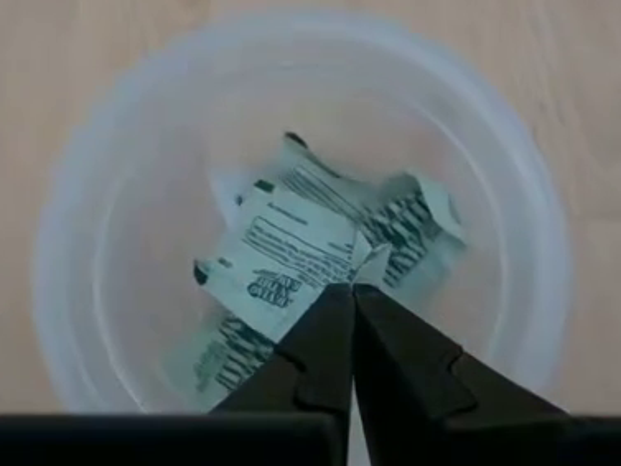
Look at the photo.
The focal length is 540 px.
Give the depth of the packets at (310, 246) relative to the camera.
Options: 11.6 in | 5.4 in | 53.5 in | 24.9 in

5.4 in

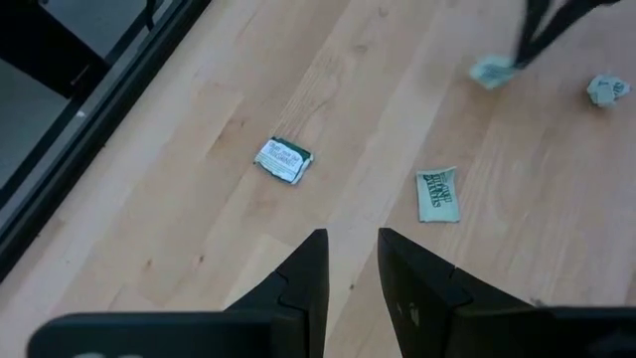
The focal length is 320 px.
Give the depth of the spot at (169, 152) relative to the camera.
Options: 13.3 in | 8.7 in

13.3 in

